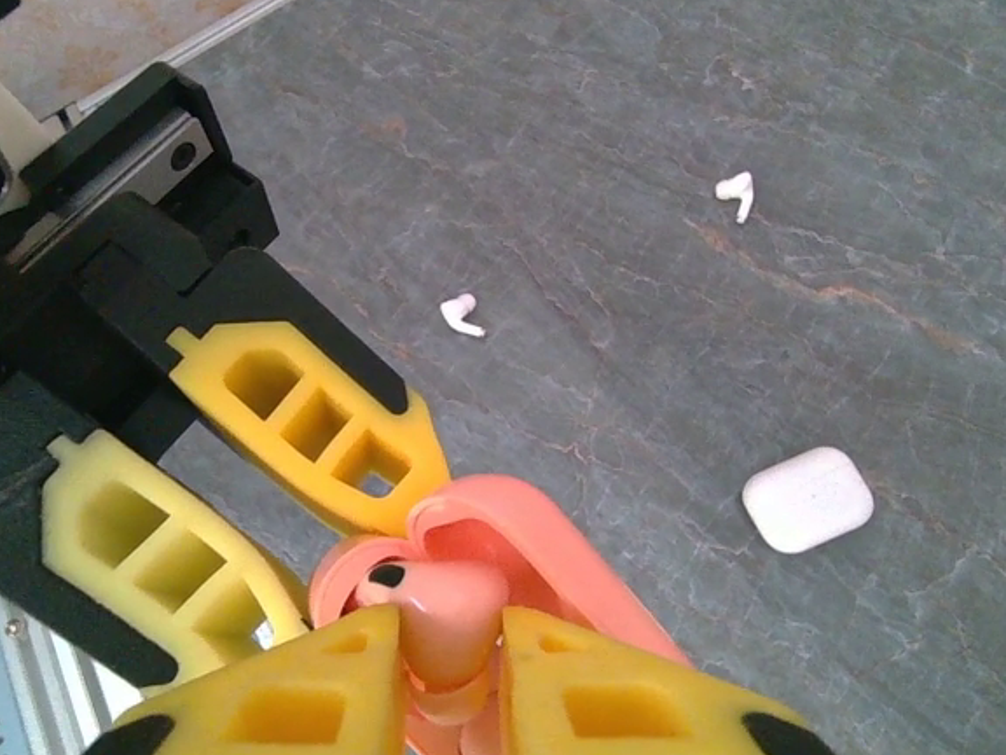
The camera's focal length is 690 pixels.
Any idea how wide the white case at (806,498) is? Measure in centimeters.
Looks like 6.0 cm.
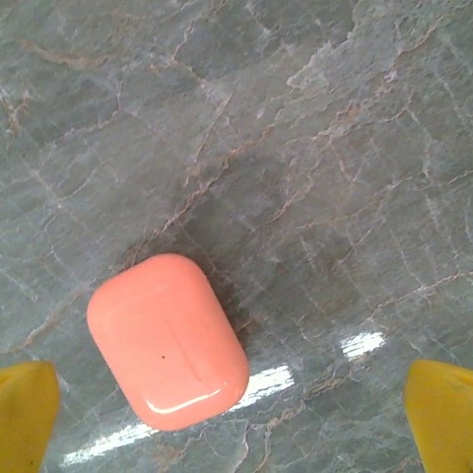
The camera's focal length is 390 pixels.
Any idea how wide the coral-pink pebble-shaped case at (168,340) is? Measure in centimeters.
Looks like 4.3 cm.
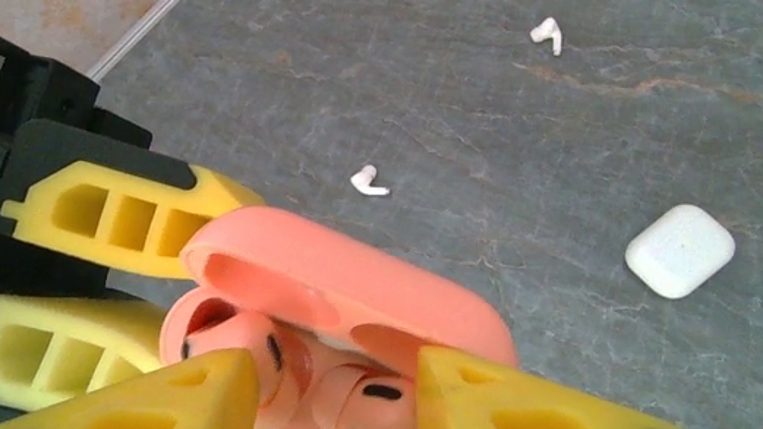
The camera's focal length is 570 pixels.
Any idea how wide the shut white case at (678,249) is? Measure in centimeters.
Looks like 6.0 cm.
